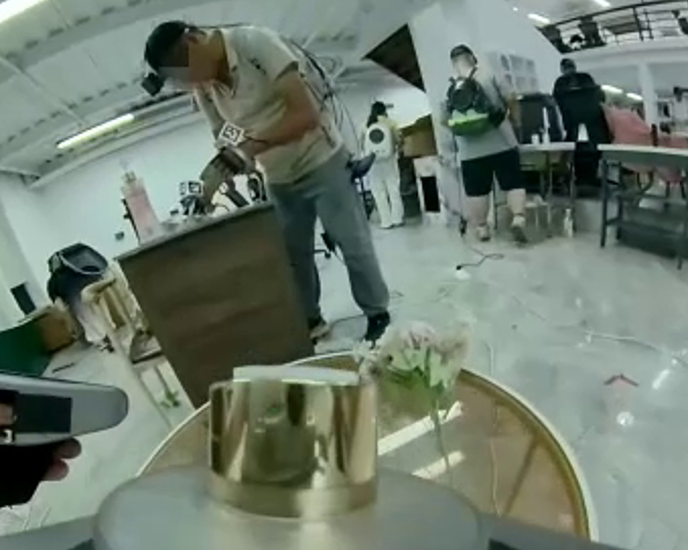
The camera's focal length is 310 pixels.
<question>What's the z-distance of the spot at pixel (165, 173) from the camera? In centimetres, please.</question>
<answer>Approximately 469.6 cm</answer>
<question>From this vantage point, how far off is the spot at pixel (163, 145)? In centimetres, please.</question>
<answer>Approximately 460.8 cm</answer>
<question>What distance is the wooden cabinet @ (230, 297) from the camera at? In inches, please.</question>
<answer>Approximately 34.6 in</answer>
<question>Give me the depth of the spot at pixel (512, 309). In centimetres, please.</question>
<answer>Approximately 152.7 cm</answer>
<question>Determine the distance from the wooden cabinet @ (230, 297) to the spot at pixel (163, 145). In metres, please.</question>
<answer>Approximately 5.108 m</answer>
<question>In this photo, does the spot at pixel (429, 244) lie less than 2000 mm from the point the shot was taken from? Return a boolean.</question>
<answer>False</answer>
